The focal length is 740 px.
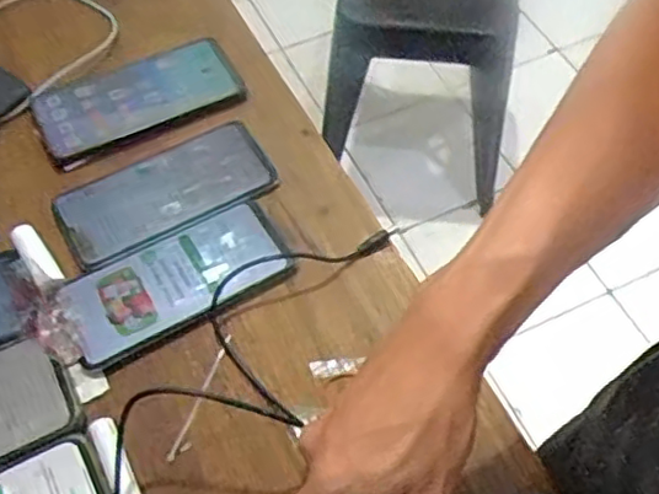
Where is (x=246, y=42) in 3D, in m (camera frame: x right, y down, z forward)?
(-0.075, -0.185, 0.667)

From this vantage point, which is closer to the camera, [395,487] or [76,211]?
[395,487]

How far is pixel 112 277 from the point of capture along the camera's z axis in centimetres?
53.6

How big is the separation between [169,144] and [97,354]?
0.630 feet

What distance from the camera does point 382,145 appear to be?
1.57 meters

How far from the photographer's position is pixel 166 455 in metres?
0.48

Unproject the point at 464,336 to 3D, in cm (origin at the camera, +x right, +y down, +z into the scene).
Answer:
(6.3, 4.2, 34.7)

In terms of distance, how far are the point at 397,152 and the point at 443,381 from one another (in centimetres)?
124.7

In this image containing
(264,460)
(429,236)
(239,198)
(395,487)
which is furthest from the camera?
(429,236)

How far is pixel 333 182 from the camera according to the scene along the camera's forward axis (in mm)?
593

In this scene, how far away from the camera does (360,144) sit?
1.57 meters

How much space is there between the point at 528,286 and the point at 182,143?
1.161 feet

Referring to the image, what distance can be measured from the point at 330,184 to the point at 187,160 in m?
0.12

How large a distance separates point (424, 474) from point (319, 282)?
224 mm

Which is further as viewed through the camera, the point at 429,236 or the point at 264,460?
the point at 429,236

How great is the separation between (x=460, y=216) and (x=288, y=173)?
958 mm

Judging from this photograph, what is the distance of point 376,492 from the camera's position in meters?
0.34

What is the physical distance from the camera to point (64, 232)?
0.55 m

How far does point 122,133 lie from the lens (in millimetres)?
617

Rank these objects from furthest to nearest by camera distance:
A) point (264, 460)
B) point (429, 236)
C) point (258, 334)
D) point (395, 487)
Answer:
point (429, 236), point (258, 334), point (264, 460), point (395, 487)

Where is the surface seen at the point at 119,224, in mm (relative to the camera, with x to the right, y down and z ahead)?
(-159, -17, 561)

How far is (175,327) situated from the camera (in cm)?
51.8

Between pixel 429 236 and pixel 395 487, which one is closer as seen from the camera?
pixel 395 487
